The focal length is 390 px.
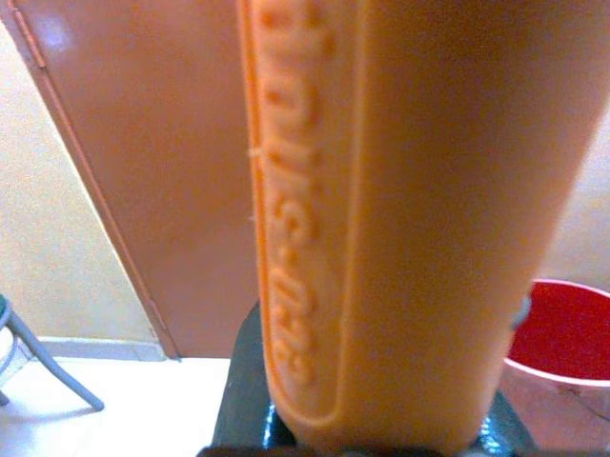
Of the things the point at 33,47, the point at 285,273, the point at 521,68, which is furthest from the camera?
the point at 33,47

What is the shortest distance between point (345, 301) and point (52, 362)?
1.107m

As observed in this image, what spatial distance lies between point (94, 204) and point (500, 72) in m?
1.015

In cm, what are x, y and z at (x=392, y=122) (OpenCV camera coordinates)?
(1.0, -1.3, 4.5)

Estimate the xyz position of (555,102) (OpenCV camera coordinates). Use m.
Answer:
(0.028, -0.015, 0.043)

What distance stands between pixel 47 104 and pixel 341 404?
987mm

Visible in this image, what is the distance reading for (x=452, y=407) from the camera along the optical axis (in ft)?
0.202

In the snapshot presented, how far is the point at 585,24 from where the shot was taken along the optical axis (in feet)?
0.133

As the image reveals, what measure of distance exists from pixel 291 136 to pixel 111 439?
1.116 meters

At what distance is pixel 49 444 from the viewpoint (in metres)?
0.933

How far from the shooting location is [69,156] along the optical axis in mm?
857

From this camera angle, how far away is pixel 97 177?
2.869 ft

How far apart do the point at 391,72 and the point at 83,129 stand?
0.956 meters

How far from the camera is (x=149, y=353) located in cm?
111.7

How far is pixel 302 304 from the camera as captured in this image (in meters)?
0.062

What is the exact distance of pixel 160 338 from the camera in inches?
43.43

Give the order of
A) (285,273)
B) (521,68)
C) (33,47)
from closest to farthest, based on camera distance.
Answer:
(521,68) < (285,273) < (33,47)

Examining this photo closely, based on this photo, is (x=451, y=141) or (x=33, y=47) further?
(x=33, y=47)

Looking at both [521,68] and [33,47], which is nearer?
[521,68]

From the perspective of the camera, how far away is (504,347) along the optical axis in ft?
0.201

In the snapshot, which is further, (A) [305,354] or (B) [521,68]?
(A) [305,354]

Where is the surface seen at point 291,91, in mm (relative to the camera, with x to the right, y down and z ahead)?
(-3, -18, 50)
